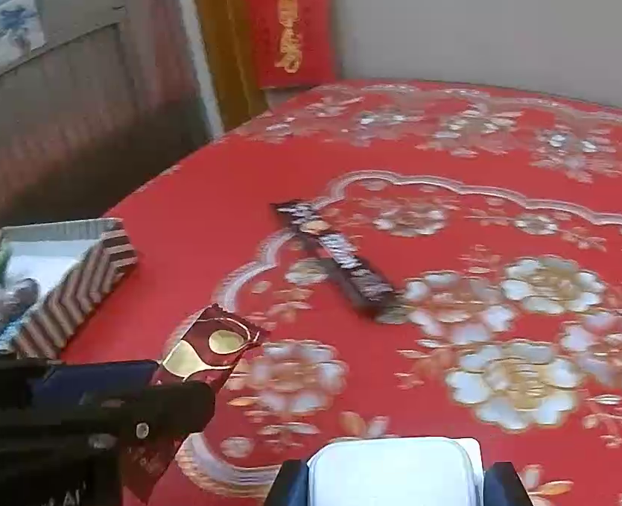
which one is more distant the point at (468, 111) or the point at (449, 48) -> the point at (449, 48)
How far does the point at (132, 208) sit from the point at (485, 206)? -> about 32.8 centimeters
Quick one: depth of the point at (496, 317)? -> about 22.2 centimeters
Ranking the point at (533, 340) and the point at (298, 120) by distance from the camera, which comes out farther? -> the point at (298, 120)
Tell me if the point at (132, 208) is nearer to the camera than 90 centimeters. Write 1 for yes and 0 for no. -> 1
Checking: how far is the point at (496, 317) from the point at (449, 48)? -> about 50.9 centimeters
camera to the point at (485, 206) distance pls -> about 31.4 centimeters
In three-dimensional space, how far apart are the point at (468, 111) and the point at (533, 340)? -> about 36.2 centimeters
